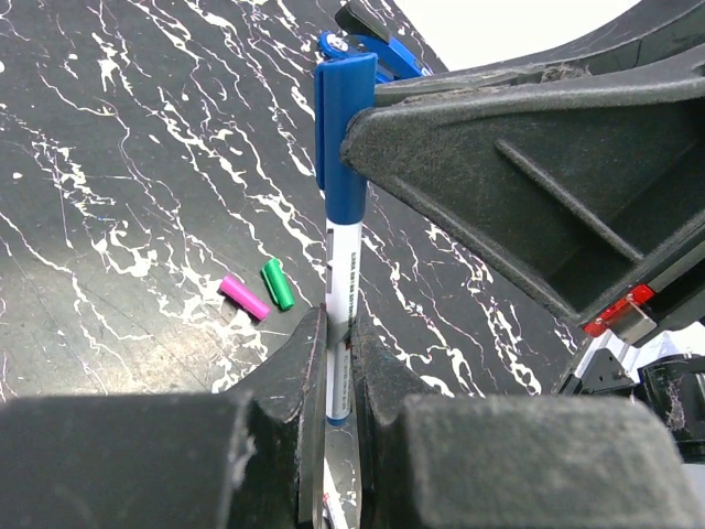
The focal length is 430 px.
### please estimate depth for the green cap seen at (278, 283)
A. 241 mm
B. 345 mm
B

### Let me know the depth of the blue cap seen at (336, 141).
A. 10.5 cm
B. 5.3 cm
A

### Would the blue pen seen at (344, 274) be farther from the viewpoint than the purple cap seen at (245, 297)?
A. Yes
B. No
B

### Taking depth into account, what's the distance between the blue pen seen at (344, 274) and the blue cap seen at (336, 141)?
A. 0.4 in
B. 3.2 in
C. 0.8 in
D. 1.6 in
D

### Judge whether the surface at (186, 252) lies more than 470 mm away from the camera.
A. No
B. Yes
A

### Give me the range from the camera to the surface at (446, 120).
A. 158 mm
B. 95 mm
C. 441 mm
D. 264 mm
B

